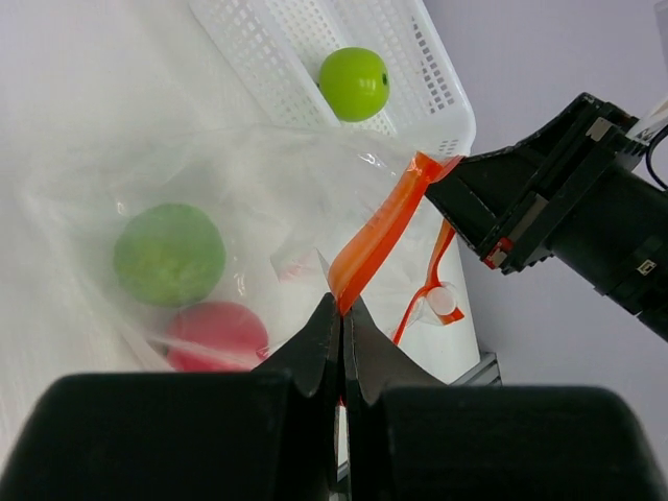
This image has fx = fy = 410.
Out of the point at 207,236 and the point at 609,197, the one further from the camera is the point at 207,236.
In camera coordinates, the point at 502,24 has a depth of 63.7 centimeters.
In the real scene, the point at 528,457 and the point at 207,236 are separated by 34.9 centimeters, point to point.
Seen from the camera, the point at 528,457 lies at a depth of 3.0 centimeters.
